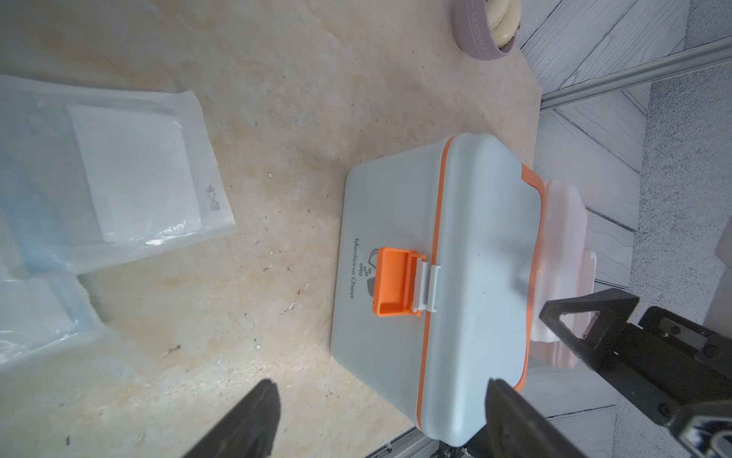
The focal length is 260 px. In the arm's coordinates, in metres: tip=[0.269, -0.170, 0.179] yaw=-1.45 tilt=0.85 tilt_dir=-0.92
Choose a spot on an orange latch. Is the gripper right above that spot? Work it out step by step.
Orange latch: at (395, 261)
Going straight down, the gripper lands at: (234, 295)
Error right in the image ≈ 0.074 m
Error up in the image ≈ 0.030 m
Image right, in the arm's axes = (cos(yaw), sin(yaw)) = (cos(-1.45), sin(-1.45)) = (0.121, -0.993)
Image up, in the arm's axes = (-sin(yaw), cos(yaw)) = (0.993, 0.121)
Move = error right · image right + error up · image up = 0.074 · (0.121, -0.993) + 0.030 · (0.993, 0.121) = (0.039, -0.070) m
Target = tip + move = (0.269, -0.170) + (0.039, -0.070) = (0.308, -0.240) m
Distance to move = √(0.039² + (-0.070)²) = 0.080 m
Lined up (within 0.02 m)? 0.080 ≥ 0.02, so no
